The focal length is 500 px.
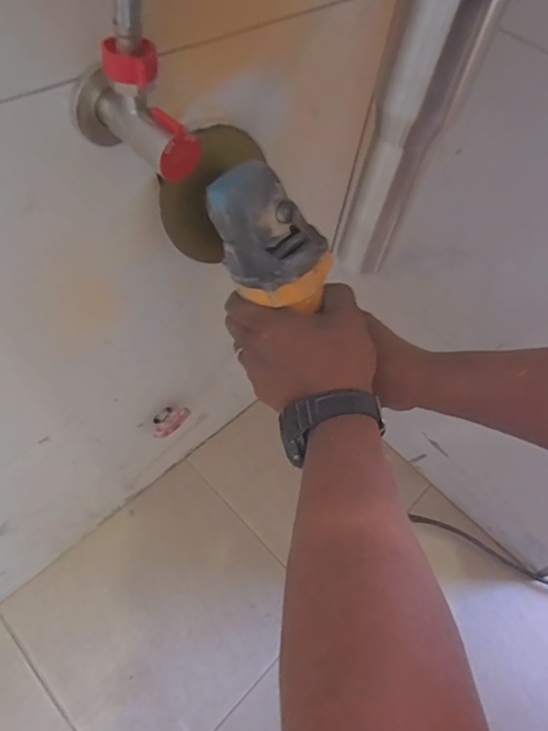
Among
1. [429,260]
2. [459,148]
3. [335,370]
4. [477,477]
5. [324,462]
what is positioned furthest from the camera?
[477,477]

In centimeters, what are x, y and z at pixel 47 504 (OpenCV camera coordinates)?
(-24.9, 15.3, 54.4)

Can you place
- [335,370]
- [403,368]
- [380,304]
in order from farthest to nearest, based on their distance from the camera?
[380,304] → [403,368] → [335,370]

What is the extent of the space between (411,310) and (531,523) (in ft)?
1.118

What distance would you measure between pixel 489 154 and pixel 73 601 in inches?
27.25

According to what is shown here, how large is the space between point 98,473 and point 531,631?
0.611 m

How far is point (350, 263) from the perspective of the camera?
0.966 ft

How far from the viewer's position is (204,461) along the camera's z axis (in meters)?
0.754

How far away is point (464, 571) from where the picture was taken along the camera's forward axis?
70.1 centimetres

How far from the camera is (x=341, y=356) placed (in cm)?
34.4

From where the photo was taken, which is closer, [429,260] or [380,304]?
[429,260]

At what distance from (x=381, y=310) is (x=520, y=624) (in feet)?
1.542

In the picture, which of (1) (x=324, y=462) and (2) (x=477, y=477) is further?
(2) (x=477, y=477)

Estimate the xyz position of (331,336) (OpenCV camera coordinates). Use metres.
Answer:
(0.040, -0.020, 0.347)

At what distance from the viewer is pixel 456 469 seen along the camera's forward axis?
714 mm

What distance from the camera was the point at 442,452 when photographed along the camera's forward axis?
718 mm

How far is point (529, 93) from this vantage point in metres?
0.399

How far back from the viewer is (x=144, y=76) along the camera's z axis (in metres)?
0.252

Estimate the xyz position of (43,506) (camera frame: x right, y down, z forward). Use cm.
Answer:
(-25.3, 15.5, 54.4)

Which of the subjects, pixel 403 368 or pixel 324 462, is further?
pixel 403 368

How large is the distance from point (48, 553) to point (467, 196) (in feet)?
2.101

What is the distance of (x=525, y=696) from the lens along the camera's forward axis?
630 millimetres

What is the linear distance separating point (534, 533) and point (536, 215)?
1.440 feet
